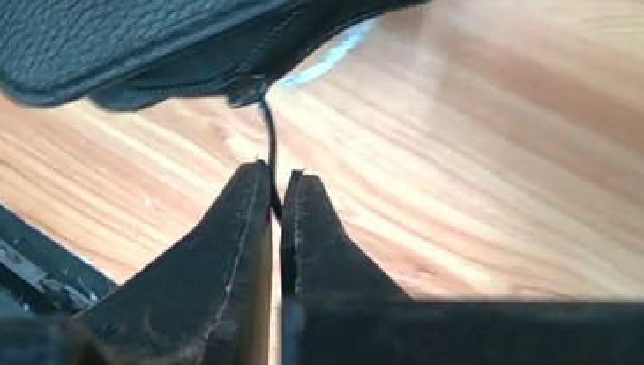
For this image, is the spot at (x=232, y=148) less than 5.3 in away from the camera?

Nope

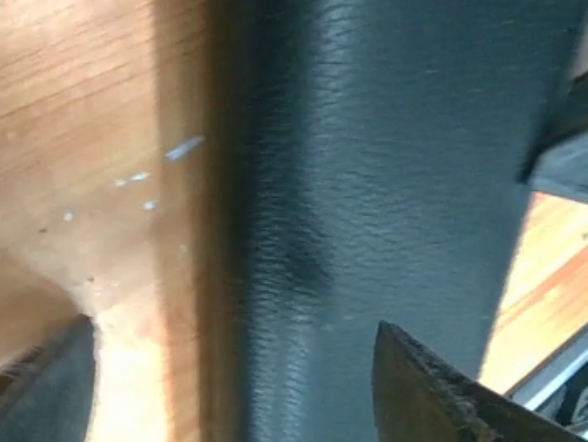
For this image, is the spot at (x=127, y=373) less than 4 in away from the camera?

Nope

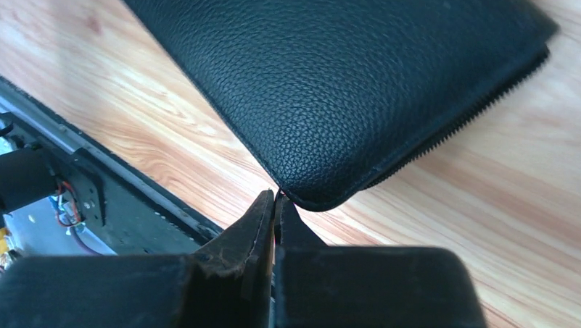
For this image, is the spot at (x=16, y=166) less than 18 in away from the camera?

Yep

